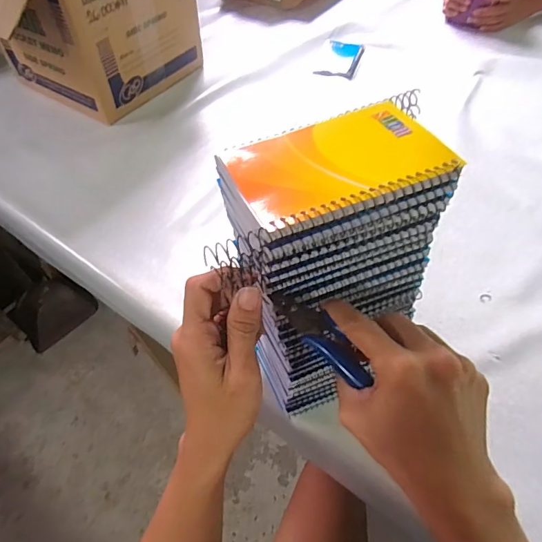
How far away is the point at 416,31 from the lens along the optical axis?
967mm

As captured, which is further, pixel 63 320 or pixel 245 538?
pixel 63 320

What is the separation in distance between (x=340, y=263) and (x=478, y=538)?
169 mm

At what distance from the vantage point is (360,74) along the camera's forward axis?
864mm

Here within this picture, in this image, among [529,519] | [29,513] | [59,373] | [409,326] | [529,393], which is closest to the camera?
[409,326]

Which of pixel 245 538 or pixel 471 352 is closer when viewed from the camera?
pixel 471 352

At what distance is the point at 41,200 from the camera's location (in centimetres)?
64.2

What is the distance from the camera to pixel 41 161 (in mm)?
698

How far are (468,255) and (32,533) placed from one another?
4.012ft

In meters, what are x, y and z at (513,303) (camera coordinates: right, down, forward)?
(0.292, 0.039, 0.538)

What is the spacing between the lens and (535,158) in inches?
28.16

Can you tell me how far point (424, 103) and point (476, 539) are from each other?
2.470 feet

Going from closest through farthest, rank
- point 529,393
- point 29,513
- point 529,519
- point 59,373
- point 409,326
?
point 409,326 → point 529,519 → point 529,393 → point 29,513 → point 59,373

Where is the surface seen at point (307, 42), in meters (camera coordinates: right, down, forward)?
(0.080, -0.515, 0.956)

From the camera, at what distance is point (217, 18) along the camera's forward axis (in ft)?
3.45

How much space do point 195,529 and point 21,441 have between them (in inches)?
46.70

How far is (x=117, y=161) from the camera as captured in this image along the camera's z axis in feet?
2.34

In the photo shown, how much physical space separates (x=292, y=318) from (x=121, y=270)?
0.38 meters

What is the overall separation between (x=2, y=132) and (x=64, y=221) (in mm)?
281

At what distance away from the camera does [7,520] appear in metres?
1.08

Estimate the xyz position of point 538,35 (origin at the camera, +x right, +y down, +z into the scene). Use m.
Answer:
(0.573, -0.509, 0.952)

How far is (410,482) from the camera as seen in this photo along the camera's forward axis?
9.34 inches
